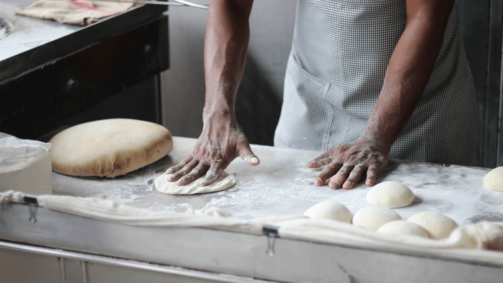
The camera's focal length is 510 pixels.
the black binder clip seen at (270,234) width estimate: 3.2 cm
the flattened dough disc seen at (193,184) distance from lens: 136.7 cm
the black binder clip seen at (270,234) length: 5.6 cm
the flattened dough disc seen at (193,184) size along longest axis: 21.2 cm
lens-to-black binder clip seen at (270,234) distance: 92.6 cm
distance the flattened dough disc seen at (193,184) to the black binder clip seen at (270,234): 48.3 cm
